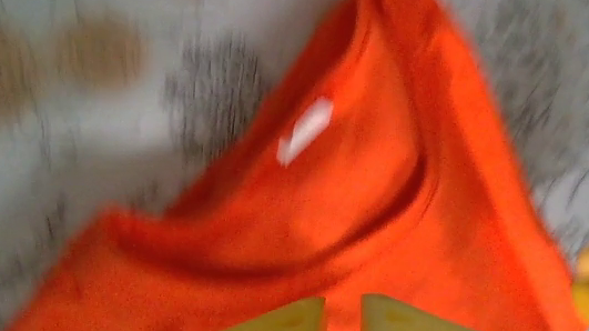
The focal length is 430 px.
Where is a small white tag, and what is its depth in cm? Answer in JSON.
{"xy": [314, 120], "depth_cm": 16.7}
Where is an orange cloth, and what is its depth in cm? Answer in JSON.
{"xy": [403, 203], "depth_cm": 18.9}
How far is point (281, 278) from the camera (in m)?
0.173
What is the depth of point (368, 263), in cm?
18.8
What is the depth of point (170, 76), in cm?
16.9
